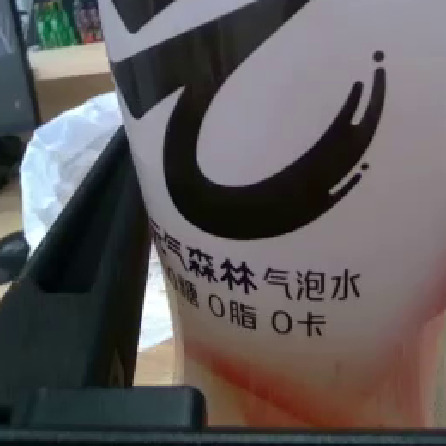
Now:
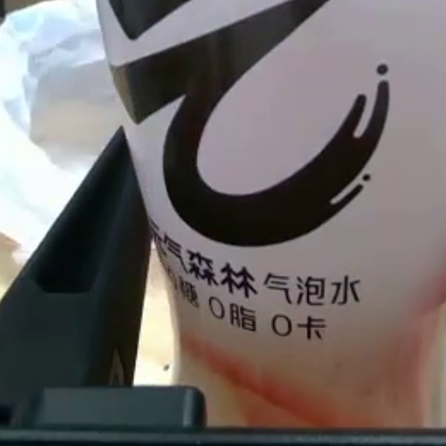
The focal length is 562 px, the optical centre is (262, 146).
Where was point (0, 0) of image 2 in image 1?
[36, 114]
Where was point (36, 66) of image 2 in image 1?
[69, 171]
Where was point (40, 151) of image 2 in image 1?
hidden
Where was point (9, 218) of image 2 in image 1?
hidden
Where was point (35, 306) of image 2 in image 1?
on the gripper
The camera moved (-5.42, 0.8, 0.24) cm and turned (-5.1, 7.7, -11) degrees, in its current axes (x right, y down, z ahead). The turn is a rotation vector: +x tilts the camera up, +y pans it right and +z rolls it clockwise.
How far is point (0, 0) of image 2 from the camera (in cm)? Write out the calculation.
Match in image 1: (36, 114)
Lens distortion: small
With the camera's turn undone = (36, 114) rotated by (5.1, -7.7, 11) degrees = (-44, 6)
Disparity in x = -44 − 0 = -44 px
Pixels from centre = -44 − 262 = -306 px
Depth = (focal length × move right − pixels from centre × move ahead) ÷ disparity = (562 × (-5.42) − (-306) × 0.24) ÷ (-44) = (-3046.04 − (-73.44)) ÷ (-44) = -2972.6 ÷ (-44) = 67.6 cm
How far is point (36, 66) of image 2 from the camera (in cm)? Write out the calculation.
Match in image 1: (69, 171)
Lens distortion: small
With the camera's turn undone = (69, 171) rotated by (5.1, -7.7, 11) degrees = (-17, 74)
Disparity in x = -17 − 36 = -53 px
Pixels from centre = -17 − 262 = -279 px
Depth = (focal length × move right − pixels from centre × move ahead) ÷ disparity = (562 × (-5.42) − (-279) × 0.24) ÷ (-53) = (-3046.04 − (-66.96)) ÷ (-53) = -2979.08 ÷ (-53) = 56.2 cm
